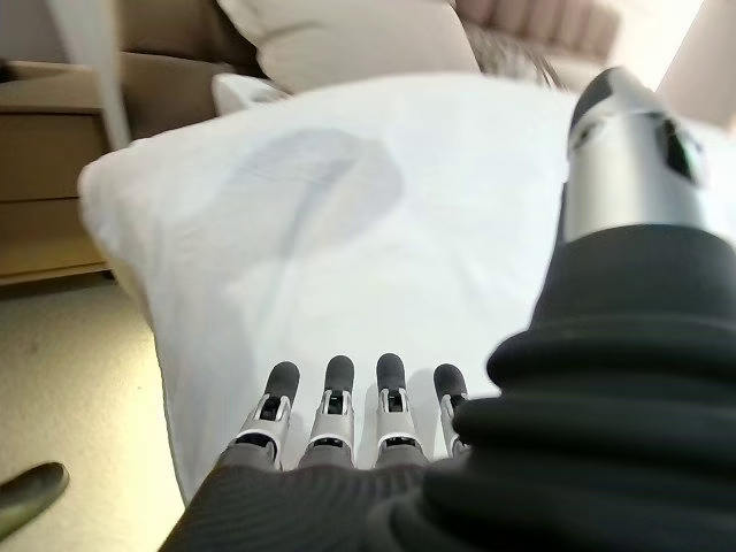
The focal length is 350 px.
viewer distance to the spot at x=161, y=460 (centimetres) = 47.7
